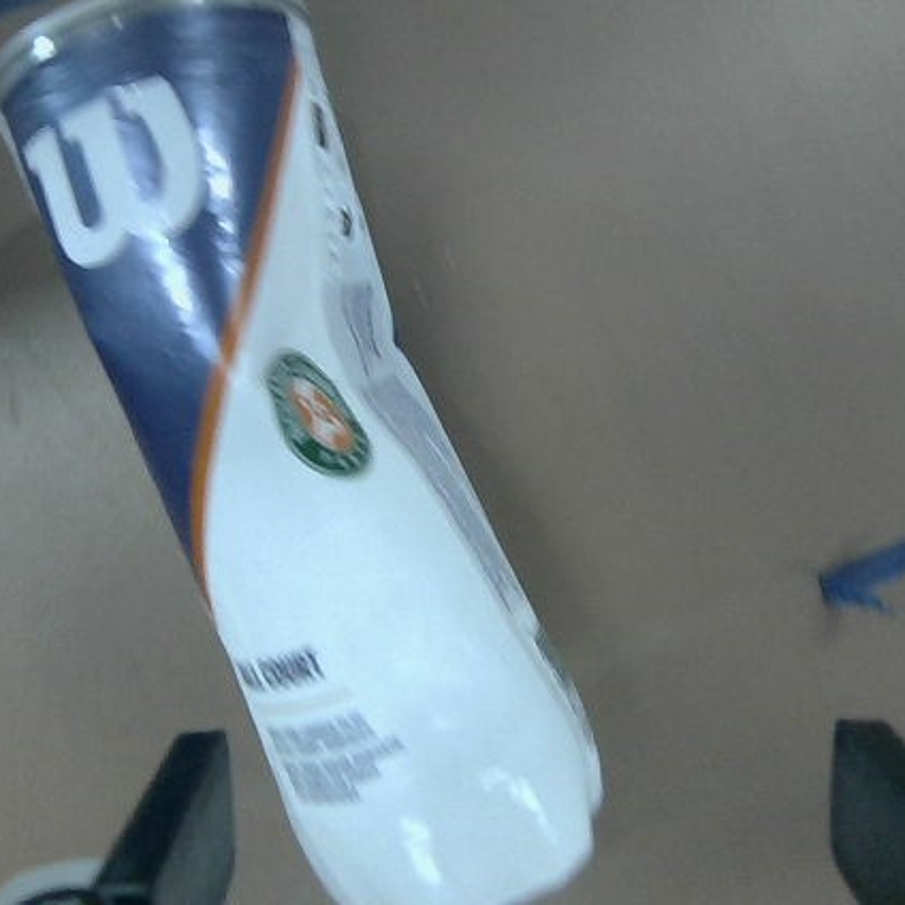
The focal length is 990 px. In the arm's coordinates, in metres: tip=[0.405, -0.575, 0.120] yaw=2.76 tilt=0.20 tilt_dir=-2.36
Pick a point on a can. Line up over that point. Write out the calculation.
Can: pixel (163, 109)
Where the gripper would land: (491, 693)
Gap right in the picture ≈ -0.064 m
Gap up in the picture ≈ 0.117 m
Picture right, in the arm's axes = (cos(yaw), sin(yaw)) = (cos(2.76), sin(2.76)) = (-0.928, 0.372)
Picture up, in the arm's axes = (-sin(yaw), cos(yaw)) = (-0.372, -0.928)
Move = gap right × picture right + gap up × picture up = -0.064 × (-0.928, 0.372) + 0.117 × (-0.372, -0.928) = (0.016, -0.132) m
New position = tip + move = (0.405, -0.575) + (0.016, -0.132) = (0.421, -0.707) m
Distance to move = √(0.016² + (-0.132)²) = 0.133 m
Lined up before the move (within 0.02 m)? 0.133 ≥ 0.02, so no
